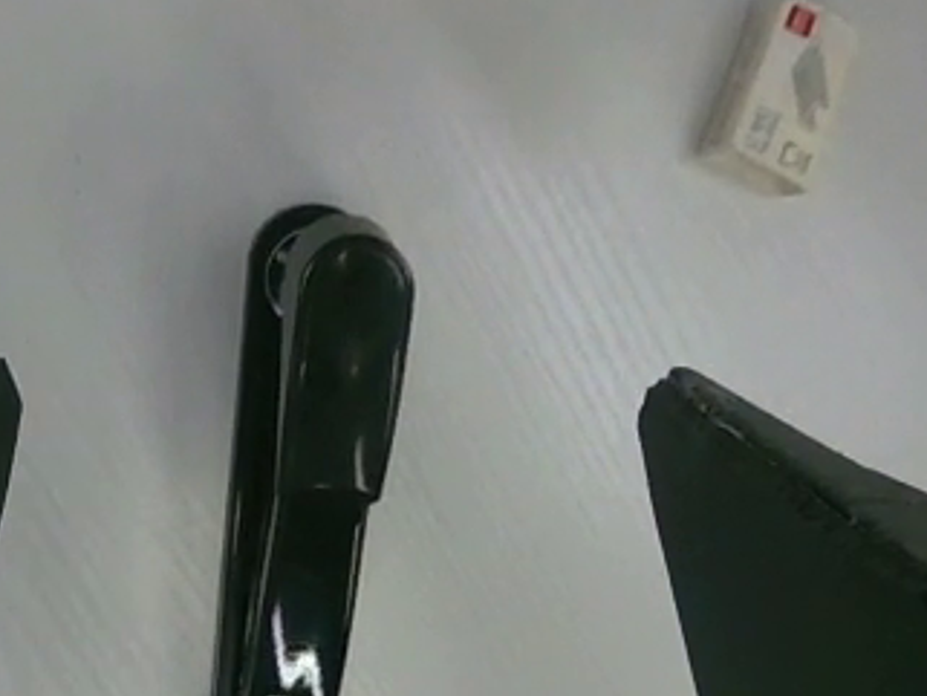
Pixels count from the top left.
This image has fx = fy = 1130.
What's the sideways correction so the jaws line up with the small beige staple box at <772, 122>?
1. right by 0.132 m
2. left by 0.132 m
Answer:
1
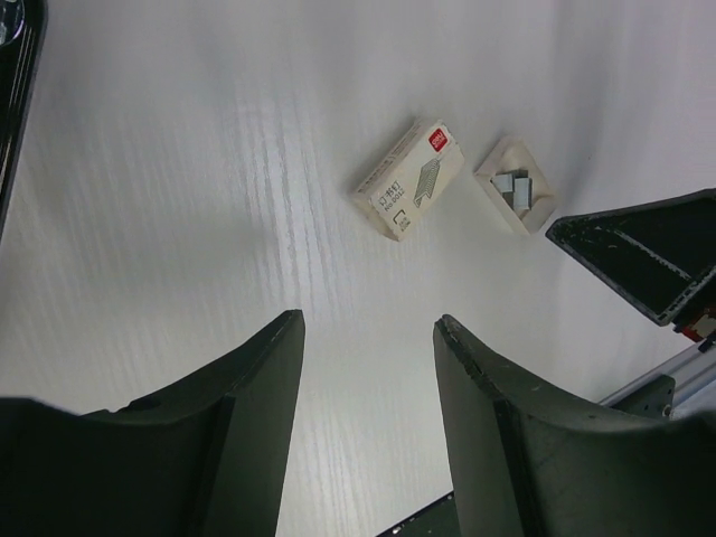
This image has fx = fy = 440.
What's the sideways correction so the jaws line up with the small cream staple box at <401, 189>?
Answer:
Right by 0.015 m
